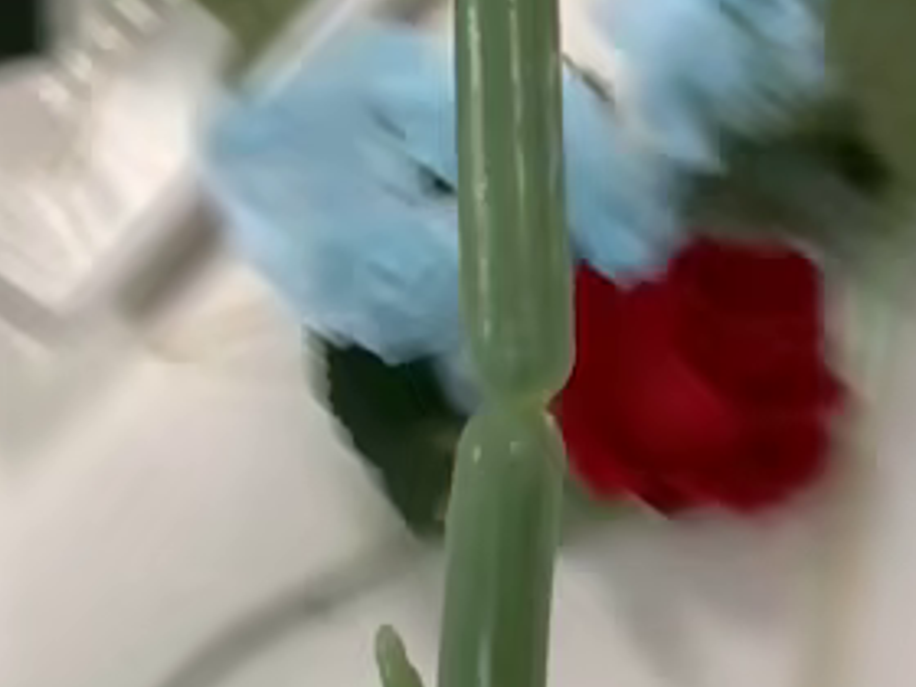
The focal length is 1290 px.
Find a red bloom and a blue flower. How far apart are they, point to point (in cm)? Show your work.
Red bloom: pixel (721, 374), depth ≈ 32.3 cm
Blue flower: pixel (345, 184), depth ≈ 40.7 cm
Gap in the image plane ≈ 11.7 cm
Depth gap = 40.7 - 32.3 = 8.4 cm
Straight-line distance = √(gap in the image plane² + depth gap²) = √(11.7² + 8.4²) = 14.4 cm
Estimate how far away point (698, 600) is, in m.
0.356
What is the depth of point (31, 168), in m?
0.834
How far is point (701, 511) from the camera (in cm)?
37.2
